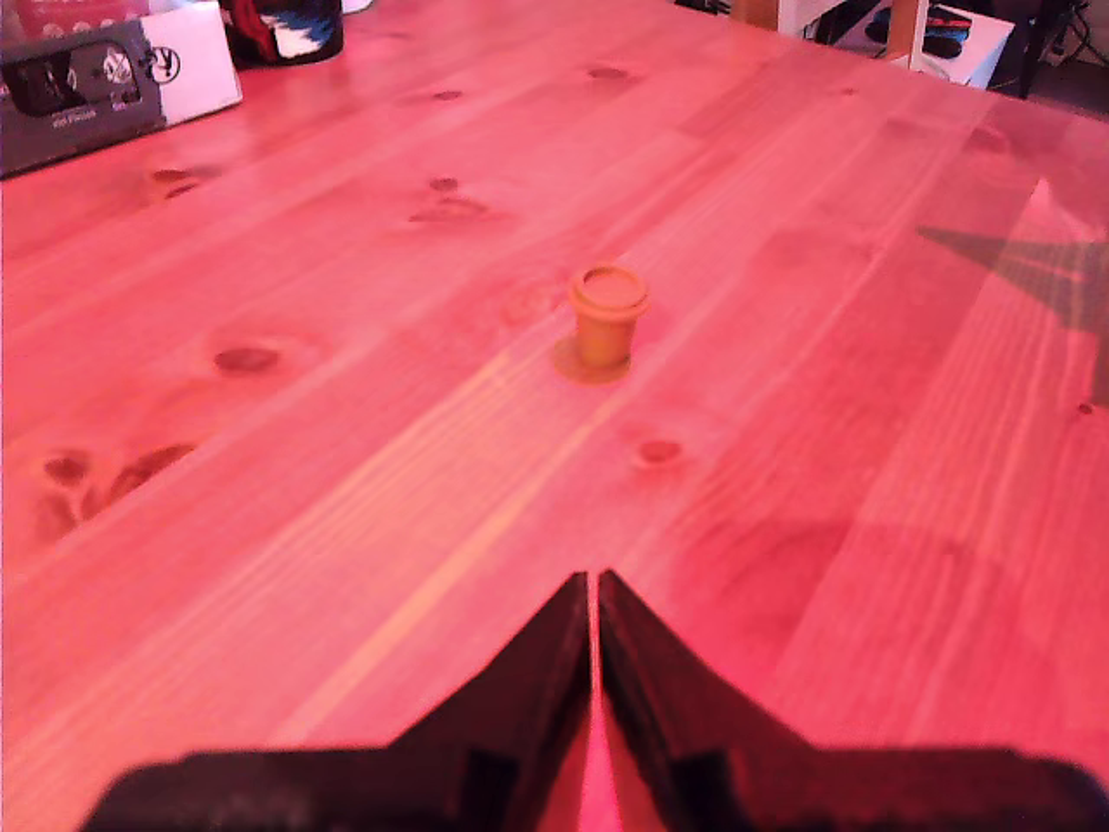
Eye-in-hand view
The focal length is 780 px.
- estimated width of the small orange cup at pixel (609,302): 1 in
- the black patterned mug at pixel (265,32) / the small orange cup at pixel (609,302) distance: 13 in
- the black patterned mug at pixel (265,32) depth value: 18 in
